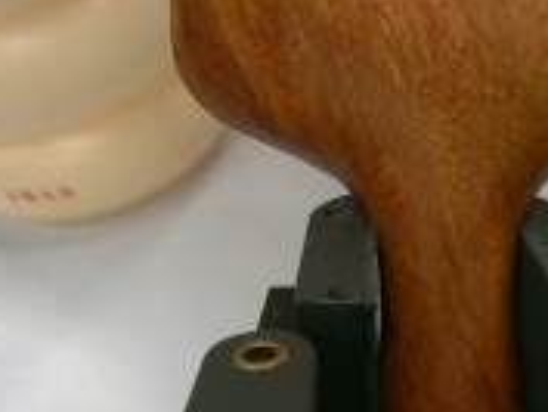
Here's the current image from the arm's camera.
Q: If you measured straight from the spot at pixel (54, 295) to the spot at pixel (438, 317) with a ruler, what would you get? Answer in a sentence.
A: The distance of the spot at pixel (54, 295) from the spot at pixel (438, 317) is about 5.5 in.
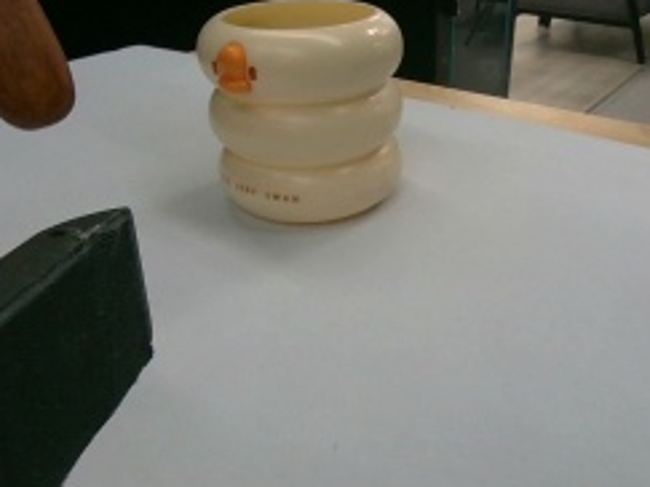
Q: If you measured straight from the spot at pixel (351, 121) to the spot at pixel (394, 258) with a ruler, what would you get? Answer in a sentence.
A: The distance of the spot at pixel (351, 121) from the spot at pixel (394, 258) is about 2.7 in.
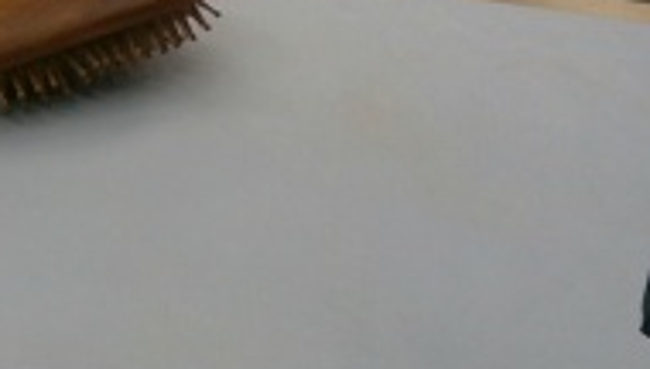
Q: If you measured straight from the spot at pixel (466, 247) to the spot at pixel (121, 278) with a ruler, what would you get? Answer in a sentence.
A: The distance of the spot at pixel (466, 247) from the spot at pixel (121, 278) is about 4.2 in.
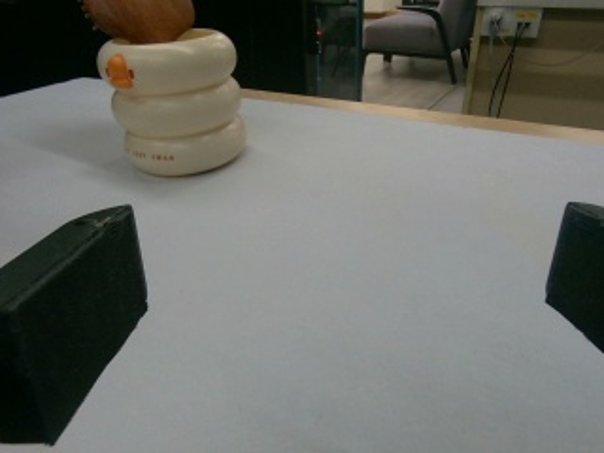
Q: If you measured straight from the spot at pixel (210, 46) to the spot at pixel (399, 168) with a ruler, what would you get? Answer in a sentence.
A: The distance of the spot at pixel (210, 46) from the spot at pixel (399, 168) is about 6.7 in.
